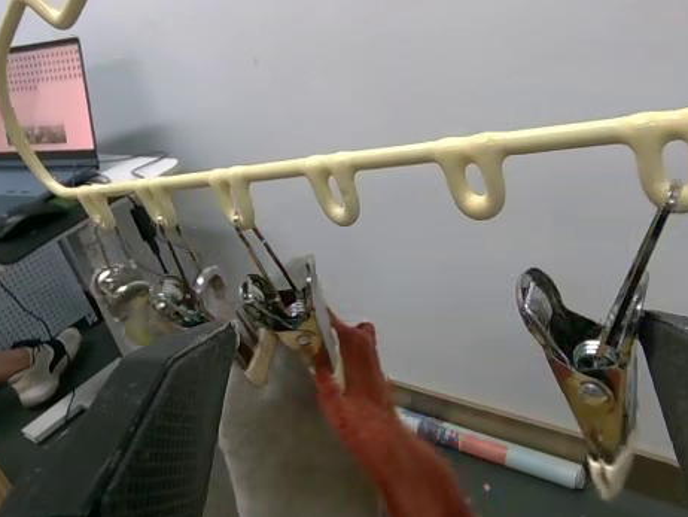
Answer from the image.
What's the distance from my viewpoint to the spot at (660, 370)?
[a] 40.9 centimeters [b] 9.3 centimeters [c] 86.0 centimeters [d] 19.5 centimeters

b

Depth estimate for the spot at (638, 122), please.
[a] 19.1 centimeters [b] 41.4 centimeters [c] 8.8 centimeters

c

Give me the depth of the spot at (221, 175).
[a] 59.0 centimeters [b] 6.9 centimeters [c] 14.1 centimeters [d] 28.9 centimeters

c

